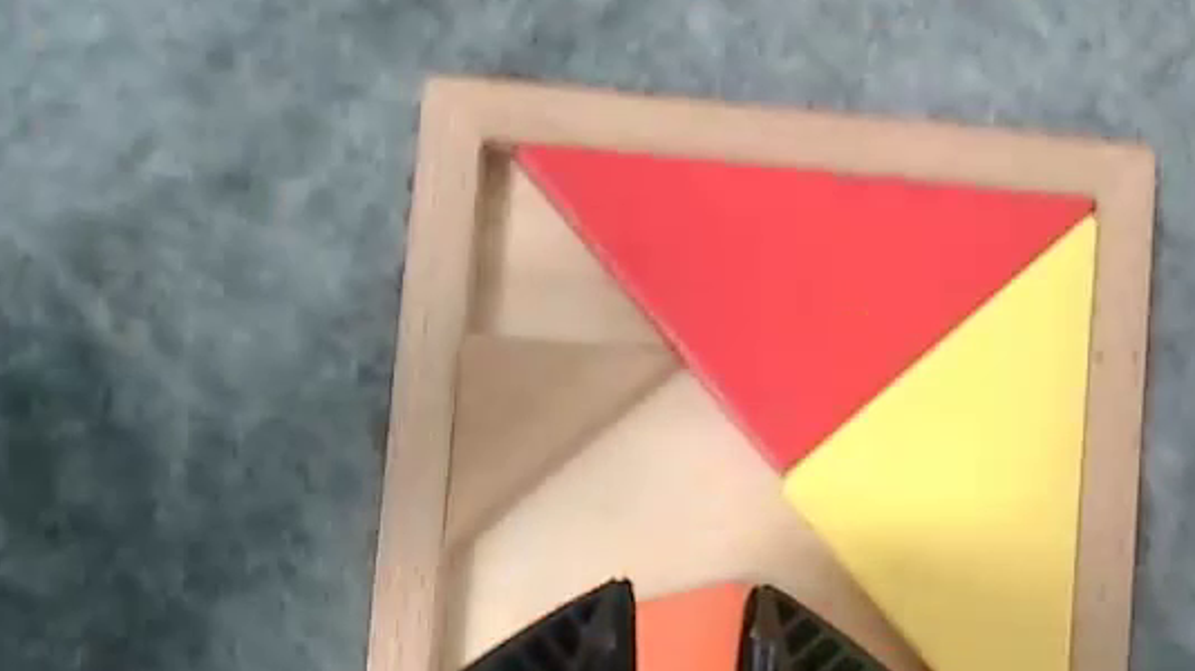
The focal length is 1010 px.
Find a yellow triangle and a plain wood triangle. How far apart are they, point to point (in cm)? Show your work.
Yellow triangle: at (945, 490), depth ≈ 16.3 cm
Plain wood triangle: at (533, 397), depth ≈ 16.7 cm
Difference in the image plane ≈ 6.8 cm
Depth difference = 16.7 − 16.3 = 0.4 cm
Distance = √(difference in the image plane² + depth difference²) = √(6.8² + 0.4²) = 6.8 cm
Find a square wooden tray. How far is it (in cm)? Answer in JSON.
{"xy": [477, 553], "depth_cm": 16.5}
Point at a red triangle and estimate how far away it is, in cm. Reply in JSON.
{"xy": [802, 285], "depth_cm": 16.6}
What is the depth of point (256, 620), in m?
0.165
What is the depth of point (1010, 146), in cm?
17.0
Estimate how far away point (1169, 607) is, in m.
0.168
